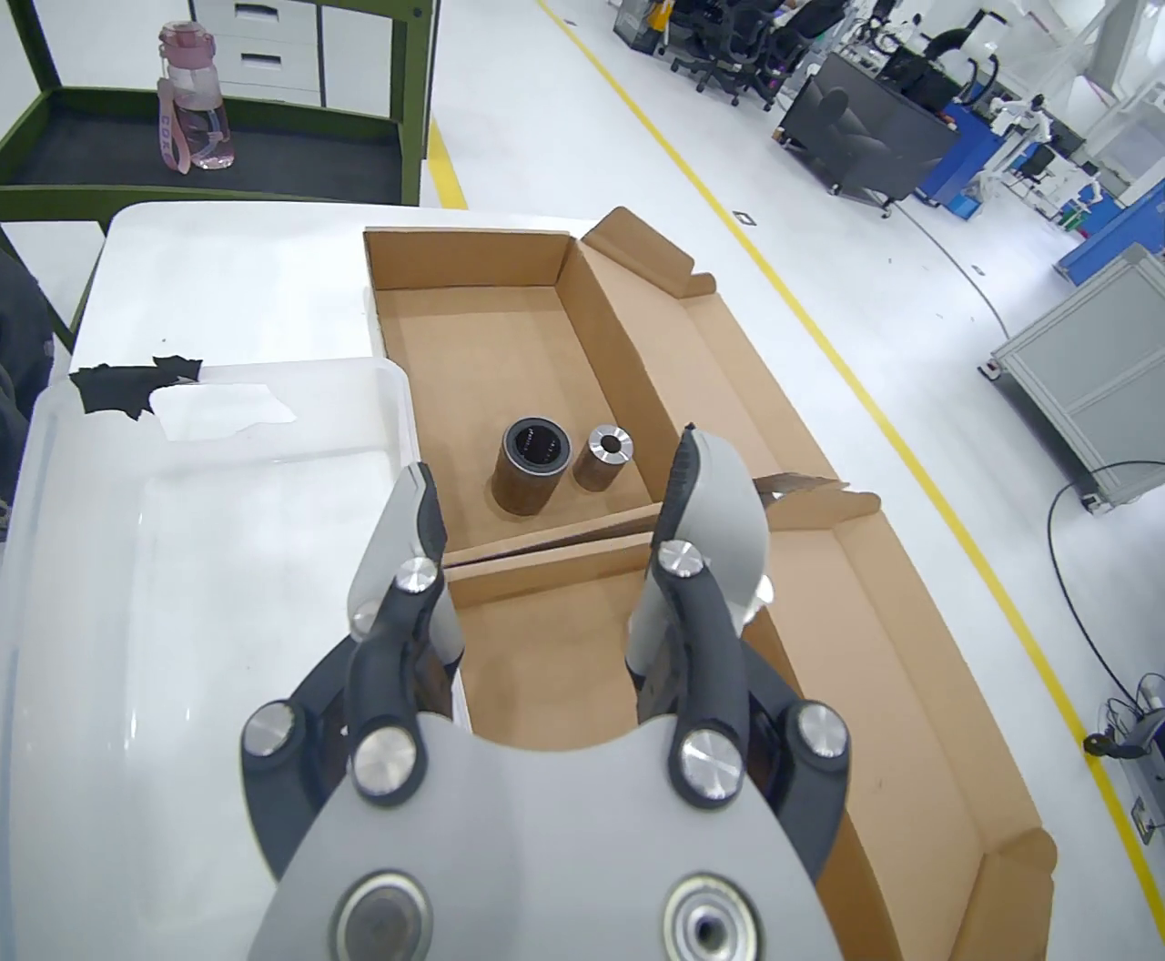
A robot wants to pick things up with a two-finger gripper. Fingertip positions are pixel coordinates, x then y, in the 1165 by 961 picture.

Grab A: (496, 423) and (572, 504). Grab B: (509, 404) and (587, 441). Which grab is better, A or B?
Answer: A

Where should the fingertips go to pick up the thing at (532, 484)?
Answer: [[486, 445], [571, 484]]

